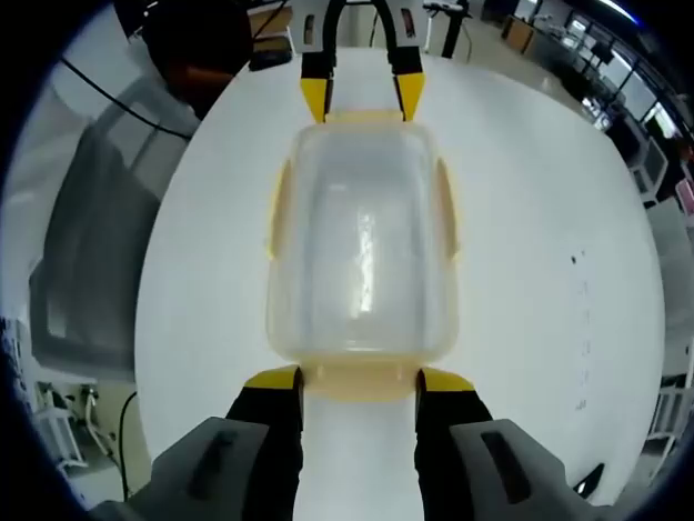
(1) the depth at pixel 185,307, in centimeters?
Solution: 21.1 centimeters
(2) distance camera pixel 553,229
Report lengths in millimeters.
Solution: 223 millimeters
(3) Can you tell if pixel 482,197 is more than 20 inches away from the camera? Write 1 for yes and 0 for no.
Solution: 0
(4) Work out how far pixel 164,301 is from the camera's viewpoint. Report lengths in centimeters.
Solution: 21.4 centimeters
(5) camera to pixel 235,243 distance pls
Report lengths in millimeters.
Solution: 230 millimeters
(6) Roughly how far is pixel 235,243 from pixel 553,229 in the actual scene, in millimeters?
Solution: 393 millimeters
